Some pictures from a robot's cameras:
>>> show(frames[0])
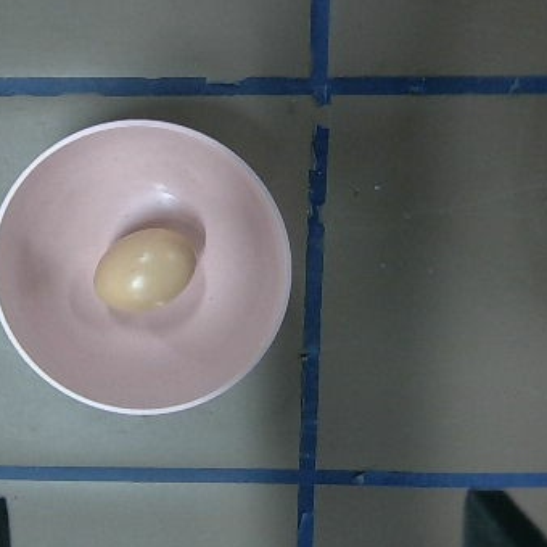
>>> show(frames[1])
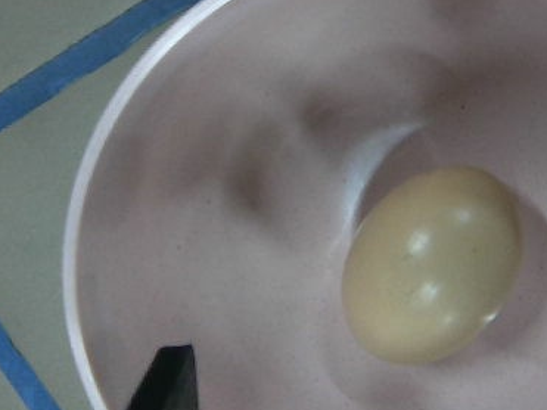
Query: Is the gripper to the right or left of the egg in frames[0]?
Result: Right
